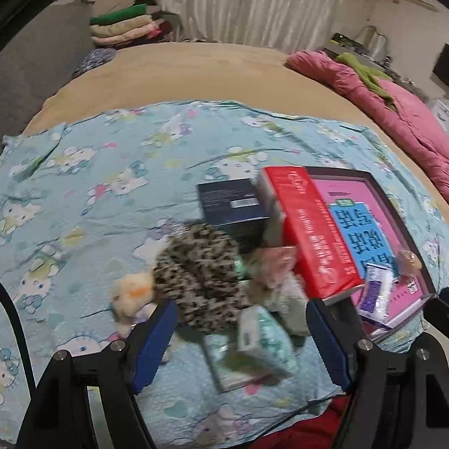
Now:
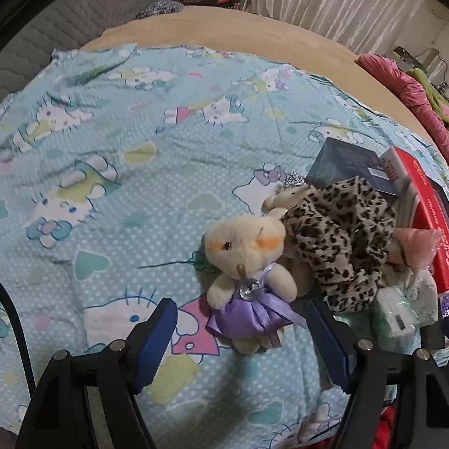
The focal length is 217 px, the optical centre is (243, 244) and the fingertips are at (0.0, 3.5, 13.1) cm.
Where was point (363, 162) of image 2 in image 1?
[226, 197]
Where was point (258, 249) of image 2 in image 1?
[131, 298]
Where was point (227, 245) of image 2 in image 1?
[117, 298]
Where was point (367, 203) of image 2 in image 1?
[207, 245]
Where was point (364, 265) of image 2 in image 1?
[213, 294]
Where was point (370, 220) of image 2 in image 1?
[208, 259]
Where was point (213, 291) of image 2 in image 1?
[119, 327]
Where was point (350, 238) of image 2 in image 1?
[196, 276]
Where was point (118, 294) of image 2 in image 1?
[72, 335]
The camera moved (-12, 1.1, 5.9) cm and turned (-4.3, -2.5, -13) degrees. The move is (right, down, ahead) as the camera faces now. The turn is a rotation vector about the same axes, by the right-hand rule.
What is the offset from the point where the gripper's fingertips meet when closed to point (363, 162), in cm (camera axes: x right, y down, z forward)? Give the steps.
Same point in image 1: (226, 197)
Lens distortion: too large to triangulate
Depth by eye ≈ 19.4 cm
Right of the camera ≈ 12.8 cm
Down from the camera ≈ -8.7 cm
Offset = (right, down, depth) - fingertips = (12.8, -8.7, 19.4) - (0.0, 3.5, 13.1) = (12.8, -12.2, 6.3) cm
Would closing now pinch that exact spot? no
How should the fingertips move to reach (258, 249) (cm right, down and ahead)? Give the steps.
Same point in image 1: (131, 298)
Lens distortion: too large to triangulate
Depth by eye ≈ 13.8 cm
Right of the camera = (x - centre x) × depth / focal length = (258 - 243) × 13.8 / 217 = 1.0 cm
Down from the camera = (y - centre y) × depth / focal length = (249 - 244) × 13.8 / 217 = 0.3 cm
Offset = (right, down, depth) - fingertips = (1.0, 0.3, 13.8) - (0.0, 3.5, 13.1) = (1.0, -3.2, 0.7) cm
Would closing now pinch that exact spot? no
